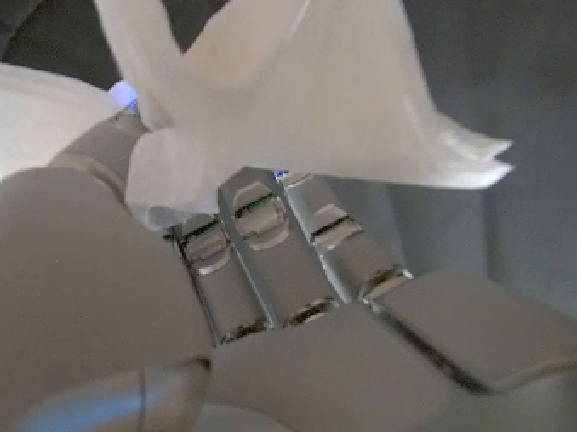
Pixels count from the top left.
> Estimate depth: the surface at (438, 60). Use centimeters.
38.4 centimetres
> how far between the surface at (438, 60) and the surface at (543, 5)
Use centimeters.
7.1 centimetres
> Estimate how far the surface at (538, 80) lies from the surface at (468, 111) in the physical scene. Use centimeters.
4.9 centimetres
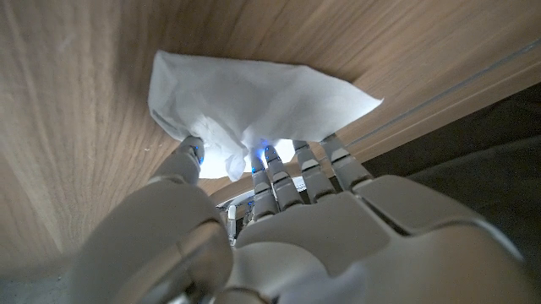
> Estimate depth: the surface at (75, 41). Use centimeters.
6.4 centimetres
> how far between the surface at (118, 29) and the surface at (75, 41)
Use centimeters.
1.5 centimetres
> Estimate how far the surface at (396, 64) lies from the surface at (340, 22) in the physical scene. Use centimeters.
7.0 centimetres
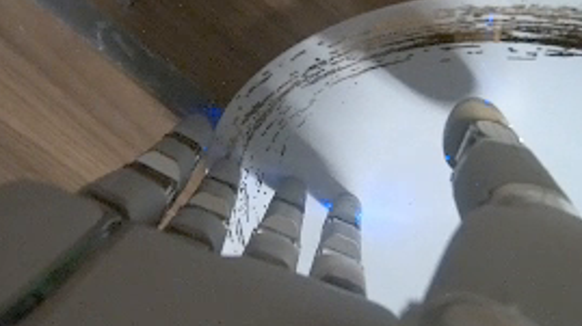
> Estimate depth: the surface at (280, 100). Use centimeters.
15.1 centimetres
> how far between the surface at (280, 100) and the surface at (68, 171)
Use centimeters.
12.7 centimetres
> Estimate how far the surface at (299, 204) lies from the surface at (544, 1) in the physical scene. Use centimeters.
9.1 centimetres
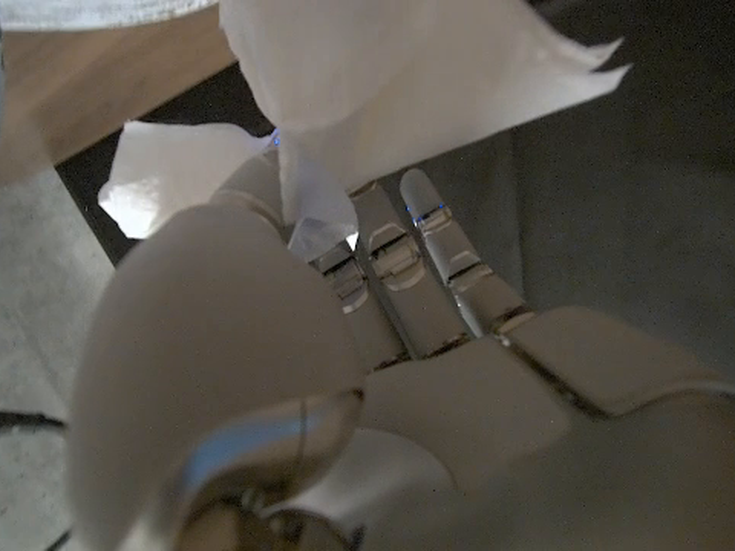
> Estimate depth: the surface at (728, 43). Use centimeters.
26.2 centimetres
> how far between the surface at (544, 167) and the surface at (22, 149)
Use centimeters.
66.2 centimetres
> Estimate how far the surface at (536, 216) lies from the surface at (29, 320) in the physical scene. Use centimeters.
113.5 centimetres
